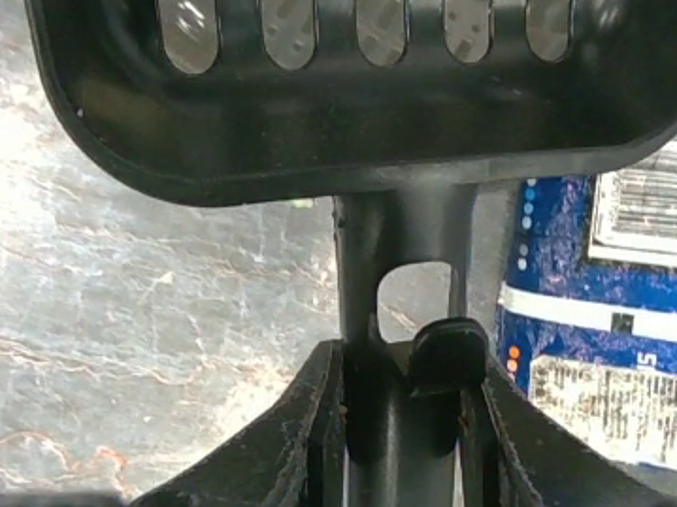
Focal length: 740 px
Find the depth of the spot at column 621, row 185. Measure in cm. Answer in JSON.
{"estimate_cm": 31}
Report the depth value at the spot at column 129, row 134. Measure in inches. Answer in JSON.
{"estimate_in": 4}
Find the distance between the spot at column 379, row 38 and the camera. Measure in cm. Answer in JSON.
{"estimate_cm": 12}
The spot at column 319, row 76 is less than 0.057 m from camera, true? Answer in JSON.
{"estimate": false}
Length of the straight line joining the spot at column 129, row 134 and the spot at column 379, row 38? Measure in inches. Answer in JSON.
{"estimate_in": 2}
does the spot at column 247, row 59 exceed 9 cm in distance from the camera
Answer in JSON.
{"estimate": true}
